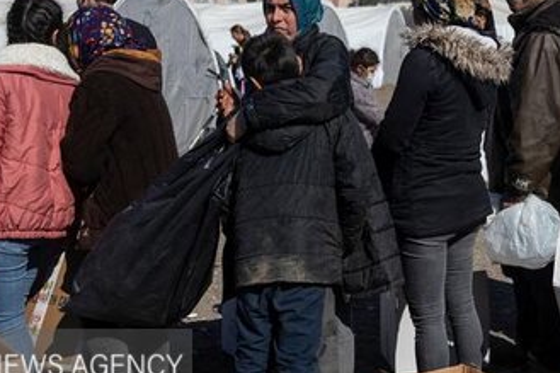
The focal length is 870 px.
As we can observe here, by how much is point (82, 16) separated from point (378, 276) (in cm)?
165

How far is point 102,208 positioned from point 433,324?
1.44m

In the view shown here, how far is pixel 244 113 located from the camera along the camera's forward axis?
9.99 ft

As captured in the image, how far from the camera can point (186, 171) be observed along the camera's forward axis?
3.28 m

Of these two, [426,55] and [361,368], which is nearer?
[426,55]

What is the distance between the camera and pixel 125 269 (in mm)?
3297

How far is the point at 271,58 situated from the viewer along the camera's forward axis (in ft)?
10.0

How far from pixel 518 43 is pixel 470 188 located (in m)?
0.83

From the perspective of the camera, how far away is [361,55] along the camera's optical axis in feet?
24.6

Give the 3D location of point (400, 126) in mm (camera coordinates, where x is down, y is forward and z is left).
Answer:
(-235, 3386, -477)

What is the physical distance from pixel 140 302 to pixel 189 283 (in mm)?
200

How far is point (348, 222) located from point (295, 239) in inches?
9.4

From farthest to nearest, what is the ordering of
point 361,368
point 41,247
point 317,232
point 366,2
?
point 366,2 > point 361,368 > point 41,247 > point 317,232

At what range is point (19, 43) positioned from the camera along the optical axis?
3.65 m

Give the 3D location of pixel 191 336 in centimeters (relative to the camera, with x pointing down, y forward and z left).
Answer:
(84, 495, 50)

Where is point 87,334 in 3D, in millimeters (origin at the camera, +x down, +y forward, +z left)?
(600, 3590, 777)

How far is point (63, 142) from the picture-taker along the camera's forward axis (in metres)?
3.50

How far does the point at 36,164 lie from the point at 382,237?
1.38 meters

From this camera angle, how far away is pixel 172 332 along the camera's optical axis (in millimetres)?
4318

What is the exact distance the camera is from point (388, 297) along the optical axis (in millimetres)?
4230

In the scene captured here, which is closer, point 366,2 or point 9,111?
point 9,111

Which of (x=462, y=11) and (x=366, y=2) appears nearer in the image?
(x=462, y=11)

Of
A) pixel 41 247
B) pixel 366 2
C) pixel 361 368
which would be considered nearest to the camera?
pixel 41 247
